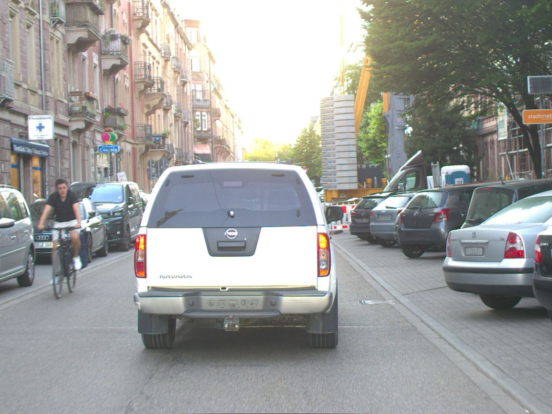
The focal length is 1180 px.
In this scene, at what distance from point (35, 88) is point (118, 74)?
19.9 m

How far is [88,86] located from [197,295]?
3943 cm

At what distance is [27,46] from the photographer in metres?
37.5

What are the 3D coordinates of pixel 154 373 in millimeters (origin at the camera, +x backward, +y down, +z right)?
(-9821, 1374, -1011)

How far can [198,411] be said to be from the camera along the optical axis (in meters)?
8.09

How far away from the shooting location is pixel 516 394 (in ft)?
28.7

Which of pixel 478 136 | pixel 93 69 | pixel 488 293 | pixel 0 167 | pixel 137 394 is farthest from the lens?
pixel 478 136

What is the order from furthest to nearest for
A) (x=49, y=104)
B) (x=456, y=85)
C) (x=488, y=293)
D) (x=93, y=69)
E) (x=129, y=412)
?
(x=93, y=69)
(x=49, y=104)
(x=456, y=85)
(x=488, y=293)
(x=129, y=412)

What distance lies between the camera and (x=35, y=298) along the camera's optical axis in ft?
55.5

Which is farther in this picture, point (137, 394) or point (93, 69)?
point (93, 69)

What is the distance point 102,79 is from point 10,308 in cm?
3738

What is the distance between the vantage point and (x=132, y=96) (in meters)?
62.2

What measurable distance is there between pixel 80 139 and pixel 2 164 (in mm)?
11385

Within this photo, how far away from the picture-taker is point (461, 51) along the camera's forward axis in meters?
32.7

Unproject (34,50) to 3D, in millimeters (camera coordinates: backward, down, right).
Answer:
(-38324, -5056, -7849)

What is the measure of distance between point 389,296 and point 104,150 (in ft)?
117

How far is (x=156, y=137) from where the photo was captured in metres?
67.4

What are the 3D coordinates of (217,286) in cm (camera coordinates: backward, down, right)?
(-1009, 67, -50)

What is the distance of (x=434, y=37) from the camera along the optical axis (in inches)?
1361

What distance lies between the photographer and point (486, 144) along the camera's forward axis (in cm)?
6865

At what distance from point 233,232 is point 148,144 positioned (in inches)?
2272

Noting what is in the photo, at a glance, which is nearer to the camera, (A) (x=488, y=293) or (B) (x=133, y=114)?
(A) (x=488, y=293)

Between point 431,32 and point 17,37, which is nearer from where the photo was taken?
point 431,32
